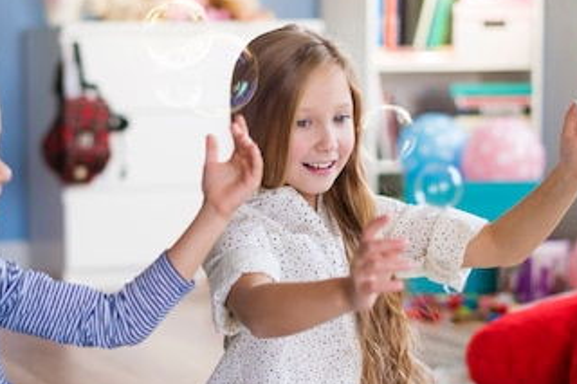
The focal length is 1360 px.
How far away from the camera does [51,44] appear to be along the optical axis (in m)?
4.12

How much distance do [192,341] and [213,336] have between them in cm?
9

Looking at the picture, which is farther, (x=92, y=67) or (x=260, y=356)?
(x=92, y=67)

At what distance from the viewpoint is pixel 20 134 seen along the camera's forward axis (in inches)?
173

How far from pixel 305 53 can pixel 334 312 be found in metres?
0.34

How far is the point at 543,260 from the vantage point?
3.66m

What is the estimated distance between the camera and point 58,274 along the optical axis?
4.12 m

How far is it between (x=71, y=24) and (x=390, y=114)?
1007mm

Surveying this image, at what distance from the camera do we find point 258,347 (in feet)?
4.63

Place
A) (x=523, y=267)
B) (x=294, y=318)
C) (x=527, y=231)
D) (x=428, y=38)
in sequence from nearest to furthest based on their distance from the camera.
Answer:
(x=294, y=318), (x=527, y=231), (x=523, y=267), (x=428, y=38)

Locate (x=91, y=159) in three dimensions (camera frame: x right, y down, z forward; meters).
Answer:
(-0.58, -0.09, 3.95)

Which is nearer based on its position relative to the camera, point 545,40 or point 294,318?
point 294,318

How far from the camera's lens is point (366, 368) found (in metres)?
1.45

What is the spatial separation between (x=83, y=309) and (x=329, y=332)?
295mm

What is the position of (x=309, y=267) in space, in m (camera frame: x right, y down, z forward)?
(0.02, 0.08, 1.44)

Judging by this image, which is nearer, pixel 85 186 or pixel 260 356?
pixel 260 356

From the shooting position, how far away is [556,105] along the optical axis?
4.35 metres

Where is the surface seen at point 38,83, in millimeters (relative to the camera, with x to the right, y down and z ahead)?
(-788, -342, 4269)

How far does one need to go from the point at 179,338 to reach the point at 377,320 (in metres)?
1.72

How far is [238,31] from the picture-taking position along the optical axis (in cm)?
420

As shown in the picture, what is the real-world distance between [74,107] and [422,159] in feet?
3.35

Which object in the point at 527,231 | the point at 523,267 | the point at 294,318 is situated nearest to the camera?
the point at 294,318

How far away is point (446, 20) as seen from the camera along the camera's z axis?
4.43 meters
